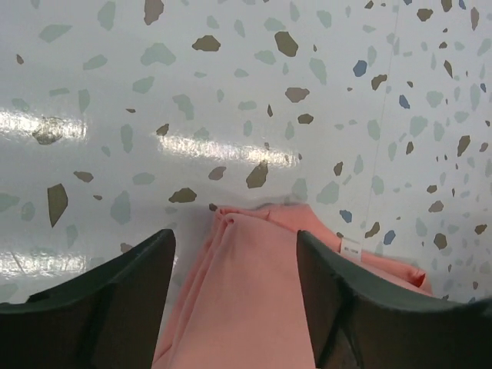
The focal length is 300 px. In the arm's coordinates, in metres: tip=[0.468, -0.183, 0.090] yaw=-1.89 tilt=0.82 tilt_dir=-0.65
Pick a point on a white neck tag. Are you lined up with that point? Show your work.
White neck tag: pixel (350, 249)
Spot straight below the gripper: (204, 212)
Error right in the picture ~ 0.132 m
Error up in the picture ~ -0.040 m
Picture right, in the arm's axes = (cos(yaw), sin(yaw)) = (cos(-1.89), sin(-1.89)) = (-0.314, -0.949)
Picture up, in the arm's axes = (-sin(yaw), cos(yaw)) = (0.949, -0.314)
Move = error right * picture right + error up * picture up = 0.132 * (-0.314, -0.949) + (-0.040) * (0.949, -0.314) = (-0.079, -0.113) m
Goal = tip + move = (0.468, -0.183) + (-0.079, -0.113) = (0.389, -0.296) m
Length of the move = sqrt((-0.079)**2 + (-0.113)**2) = 0.138 m
Lined up (within 0.02 m)? 0.138 >= 0.02, so no
